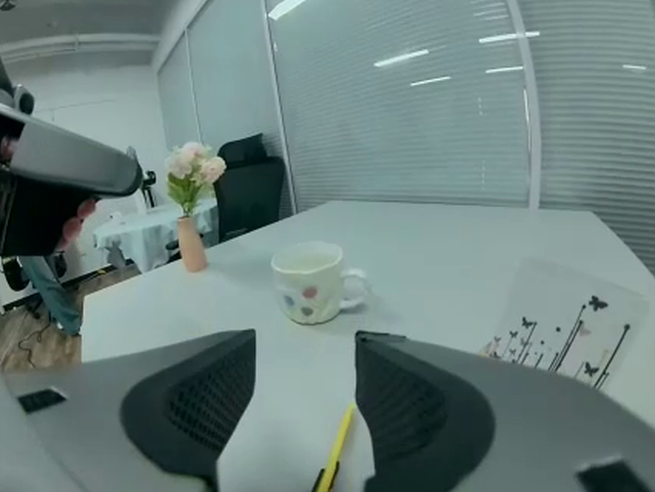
the cup at (x=312, y=281) measured width: 9.6 cm
